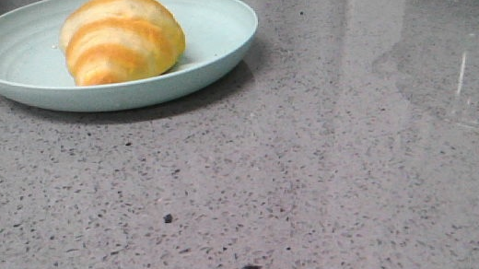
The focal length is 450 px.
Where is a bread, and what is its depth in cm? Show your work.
Location: (121, 38)
Edge pixels: (59, 46), (181, 26)
Apparent span = √((181 − 59)² + (46 − 26)²) = 124 px
True span ≈ 8.2 cm
Depth = focal length × true span ÷ apparent span = 450 × 8.2 ÷ 124 = 29.8 cm
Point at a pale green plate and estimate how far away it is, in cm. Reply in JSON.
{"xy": [217, 33], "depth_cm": 36.4}
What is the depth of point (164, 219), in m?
0.199
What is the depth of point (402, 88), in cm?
28.9
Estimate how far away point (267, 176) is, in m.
0.221
